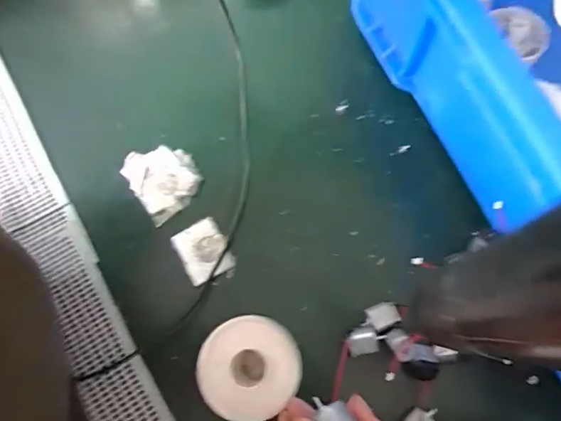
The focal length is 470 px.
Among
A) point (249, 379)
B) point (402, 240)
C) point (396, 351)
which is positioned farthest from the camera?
point (402, 240)

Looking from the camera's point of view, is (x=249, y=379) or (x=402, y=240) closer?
(x=249, y=379)

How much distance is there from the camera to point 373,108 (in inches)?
16.23

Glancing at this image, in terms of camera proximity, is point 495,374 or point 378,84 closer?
point 495,374

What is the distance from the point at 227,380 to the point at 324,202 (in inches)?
6.61

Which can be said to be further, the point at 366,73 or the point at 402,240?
the point at 366,73

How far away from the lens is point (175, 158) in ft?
1.327

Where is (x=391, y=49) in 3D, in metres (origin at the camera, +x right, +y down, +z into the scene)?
(0.093, -0.135, 0.393)

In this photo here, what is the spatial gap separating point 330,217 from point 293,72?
139 mm

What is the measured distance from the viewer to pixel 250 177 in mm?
404

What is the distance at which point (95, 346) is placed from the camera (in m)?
0.361

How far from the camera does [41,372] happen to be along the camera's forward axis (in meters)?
0.273

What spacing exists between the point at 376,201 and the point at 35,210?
0.931 ft

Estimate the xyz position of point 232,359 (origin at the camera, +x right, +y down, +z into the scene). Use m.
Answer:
(-0.031, 0.095, 0.300)

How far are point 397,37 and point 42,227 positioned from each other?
33.0 cm

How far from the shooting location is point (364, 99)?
0.414m

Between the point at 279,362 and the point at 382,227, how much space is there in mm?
145

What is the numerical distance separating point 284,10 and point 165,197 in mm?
213

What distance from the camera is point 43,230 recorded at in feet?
1.267

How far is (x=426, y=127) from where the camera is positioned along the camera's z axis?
40.4cm

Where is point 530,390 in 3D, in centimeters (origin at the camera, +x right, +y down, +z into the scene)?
(18.2, 13.0, 34.1)

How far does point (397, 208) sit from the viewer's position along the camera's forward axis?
0.386m

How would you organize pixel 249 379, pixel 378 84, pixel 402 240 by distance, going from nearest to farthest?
1. pixel 249 379
2. pixel 402 240
3. pixel 378 84
